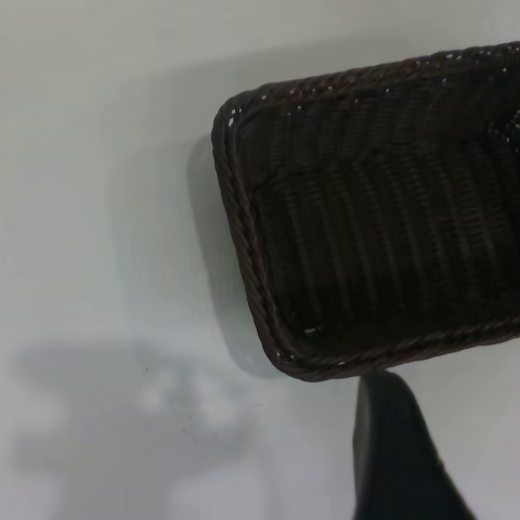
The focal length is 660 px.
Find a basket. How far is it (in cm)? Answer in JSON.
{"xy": [398, 217], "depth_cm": 52.6}
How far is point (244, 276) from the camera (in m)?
0.426
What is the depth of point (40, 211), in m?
0.508
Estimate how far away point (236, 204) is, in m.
0.424
